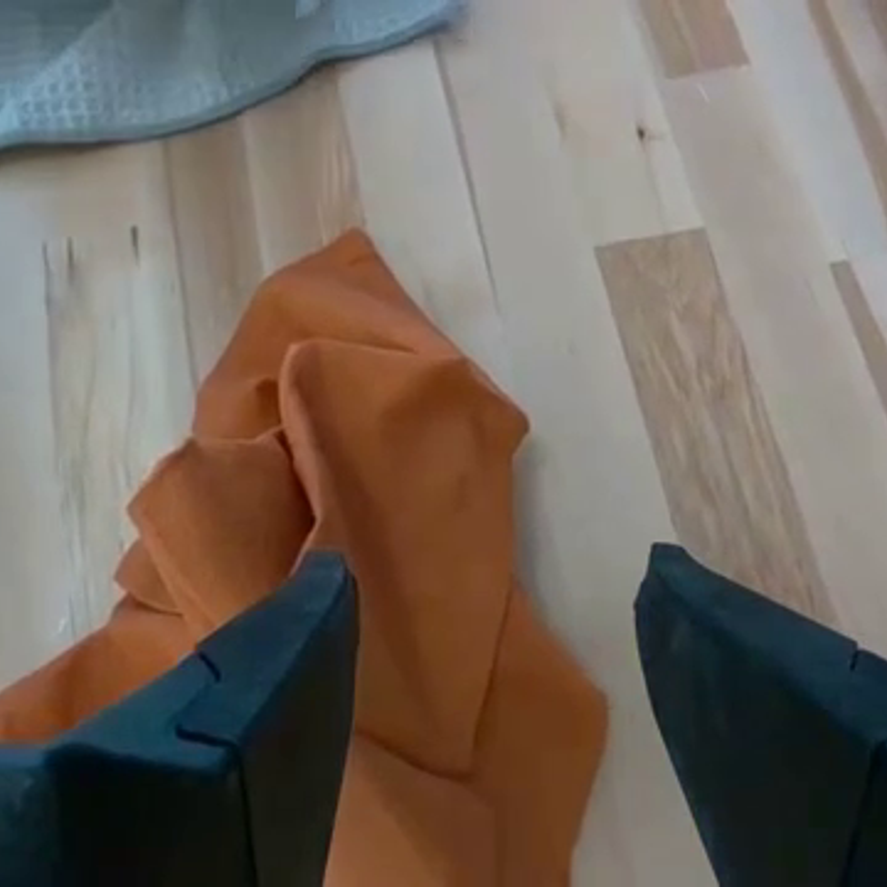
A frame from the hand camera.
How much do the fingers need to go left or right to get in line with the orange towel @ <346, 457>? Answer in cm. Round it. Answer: left by 3 centimeters
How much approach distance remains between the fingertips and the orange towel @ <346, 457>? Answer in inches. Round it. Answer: approx. 4 inches
